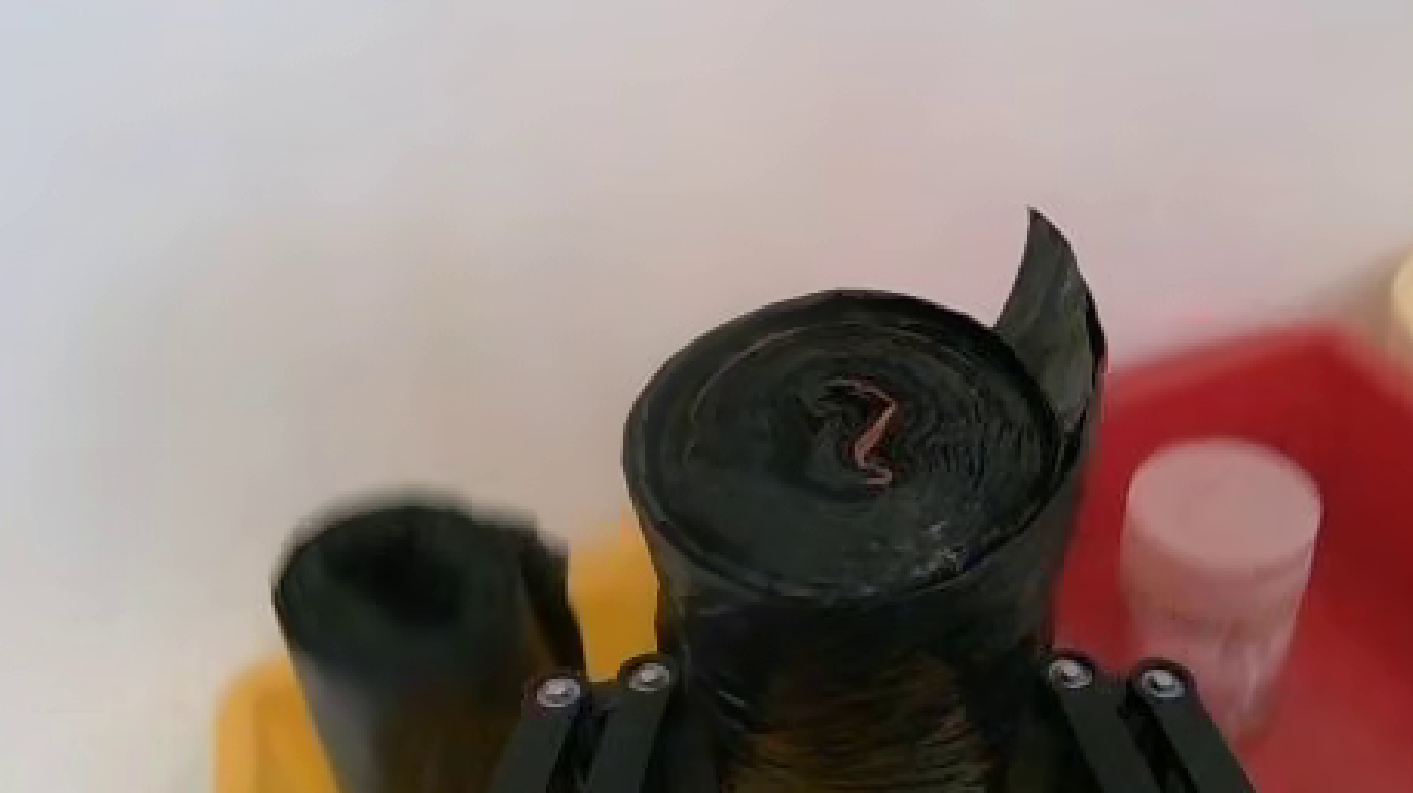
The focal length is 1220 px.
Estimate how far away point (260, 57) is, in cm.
23.6
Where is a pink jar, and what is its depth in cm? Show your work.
Location: (1226, 516)
Edges: (1120, 566), (1299, 602)
Size in the image = √((1299 - 1120)² + (602 - 566)²) = 183 px
Physical size ≈ 4.9 cm
Depth = focal length × physical size / size in the image = 1220 × 4.9 / 183 = 32.7 cm
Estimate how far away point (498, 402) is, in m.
0.307
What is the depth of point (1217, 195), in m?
0.383
